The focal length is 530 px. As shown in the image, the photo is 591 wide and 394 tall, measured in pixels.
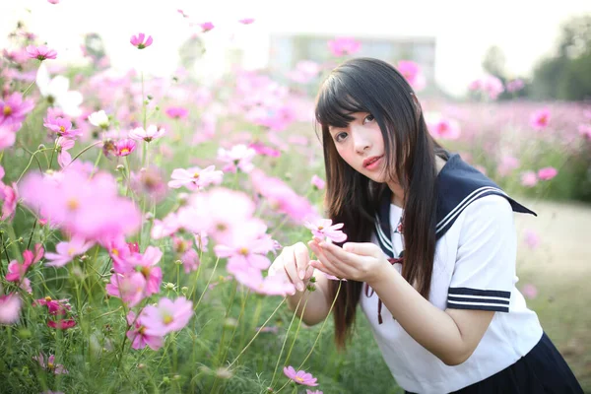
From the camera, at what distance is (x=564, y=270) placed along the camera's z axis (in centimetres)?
283

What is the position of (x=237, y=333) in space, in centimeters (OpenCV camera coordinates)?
(-13, 32, 123)

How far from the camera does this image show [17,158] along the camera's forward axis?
1454mm

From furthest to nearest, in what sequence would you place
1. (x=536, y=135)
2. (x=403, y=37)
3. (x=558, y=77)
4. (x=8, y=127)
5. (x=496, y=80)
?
(x=403, y=37)
(x=558, y=77)
(x=536, y=135)
(x=496, y=80)
(x=8, y=127)

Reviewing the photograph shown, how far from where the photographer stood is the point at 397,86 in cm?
101

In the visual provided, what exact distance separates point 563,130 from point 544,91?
10195 mm

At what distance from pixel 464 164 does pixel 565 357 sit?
1161 mm

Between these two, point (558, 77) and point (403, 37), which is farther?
point (403, 37)

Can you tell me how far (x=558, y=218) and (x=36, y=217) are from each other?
4.09m

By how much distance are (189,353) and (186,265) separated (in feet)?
0.54

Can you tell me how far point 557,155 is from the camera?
15.2 feet

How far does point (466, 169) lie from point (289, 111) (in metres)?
1.09

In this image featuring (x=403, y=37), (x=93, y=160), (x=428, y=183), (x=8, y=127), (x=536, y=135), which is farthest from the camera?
(x=403, y=37)

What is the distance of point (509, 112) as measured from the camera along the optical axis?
5637 millimetres

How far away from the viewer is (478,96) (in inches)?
117

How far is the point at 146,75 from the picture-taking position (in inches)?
82.7

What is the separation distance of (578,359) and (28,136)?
1890 millimetres

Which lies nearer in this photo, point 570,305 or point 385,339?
point 385,339

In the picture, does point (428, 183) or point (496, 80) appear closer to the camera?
point (428, 183)

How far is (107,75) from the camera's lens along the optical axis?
1.87 metres

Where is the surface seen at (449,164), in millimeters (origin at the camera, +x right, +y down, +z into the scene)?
(309, -64, 1064)

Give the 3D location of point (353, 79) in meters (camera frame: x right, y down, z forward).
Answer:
(0.11, -0.22, 1.00)

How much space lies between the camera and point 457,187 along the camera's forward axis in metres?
1.00
